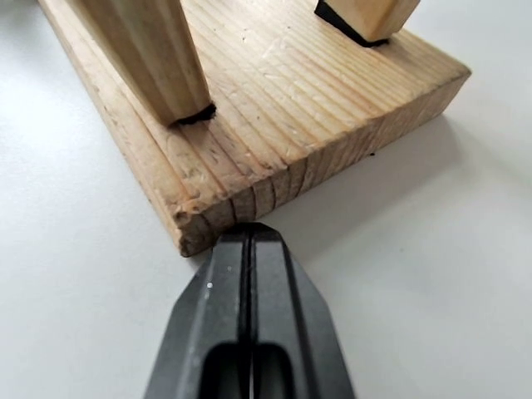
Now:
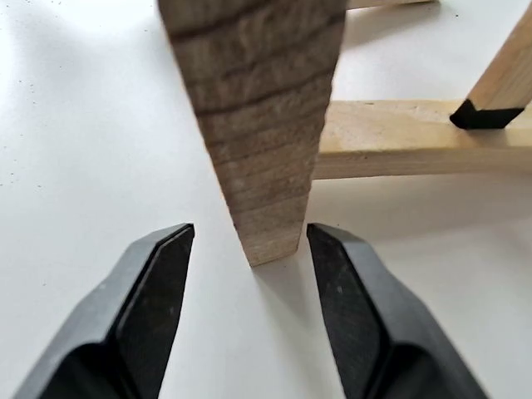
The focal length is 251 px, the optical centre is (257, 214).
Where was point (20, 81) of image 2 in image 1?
out of view
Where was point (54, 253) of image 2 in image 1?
out of view
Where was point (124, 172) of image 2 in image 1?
out of view
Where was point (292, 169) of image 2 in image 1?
moved
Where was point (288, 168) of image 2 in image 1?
moved
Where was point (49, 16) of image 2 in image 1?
out of view
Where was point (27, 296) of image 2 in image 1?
out of view
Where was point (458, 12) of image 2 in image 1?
out of view
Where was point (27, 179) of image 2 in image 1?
out of view
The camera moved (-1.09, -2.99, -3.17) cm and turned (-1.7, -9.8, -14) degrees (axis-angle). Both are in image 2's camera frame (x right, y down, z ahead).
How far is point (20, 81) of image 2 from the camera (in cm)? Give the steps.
Same point in image 1: out of view, so can't triangulate
Depth by eye: about 19.4 cm
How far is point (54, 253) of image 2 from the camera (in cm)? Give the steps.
Same point in image 1: out of view, so can't triangulate
Depth by eye: about 13.2 cm
